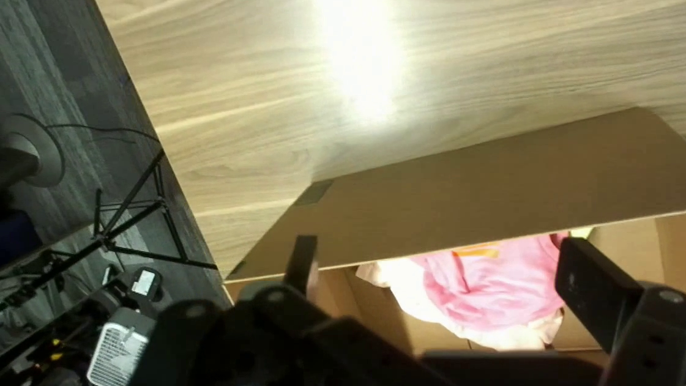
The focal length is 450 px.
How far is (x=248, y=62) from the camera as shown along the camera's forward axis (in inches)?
25.95

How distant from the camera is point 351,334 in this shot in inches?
3.68

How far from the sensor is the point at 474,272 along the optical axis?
0.561m

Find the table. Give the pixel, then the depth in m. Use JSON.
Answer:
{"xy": [224, 84], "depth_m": 0.687}

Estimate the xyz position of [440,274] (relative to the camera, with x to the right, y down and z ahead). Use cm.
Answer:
(12.2, 10.2, 55.9)

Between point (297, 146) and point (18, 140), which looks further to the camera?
point (18, 140)

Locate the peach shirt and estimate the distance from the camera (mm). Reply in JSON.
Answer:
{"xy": [412, 292], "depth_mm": 672}

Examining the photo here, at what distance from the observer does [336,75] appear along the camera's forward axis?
626 millimetres

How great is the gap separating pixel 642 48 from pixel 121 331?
213.9 centimetres

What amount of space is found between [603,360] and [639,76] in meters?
0.400

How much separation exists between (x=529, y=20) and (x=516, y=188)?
0.224 m

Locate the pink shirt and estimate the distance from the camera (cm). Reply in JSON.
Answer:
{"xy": [499, 285], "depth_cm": 55.4}

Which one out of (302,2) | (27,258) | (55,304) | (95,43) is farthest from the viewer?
(55,304)

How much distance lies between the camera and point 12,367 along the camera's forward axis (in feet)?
6.795

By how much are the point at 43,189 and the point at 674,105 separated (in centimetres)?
228.6

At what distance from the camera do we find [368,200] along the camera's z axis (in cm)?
55.8

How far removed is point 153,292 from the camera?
6.602 feet

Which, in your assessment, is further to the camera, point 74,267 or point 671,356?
point 74,267

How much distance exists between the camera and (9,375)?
2.094 m

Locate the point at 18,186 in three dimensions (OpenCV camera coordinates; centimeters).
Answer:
(-146.7, -2.8, 206.9)
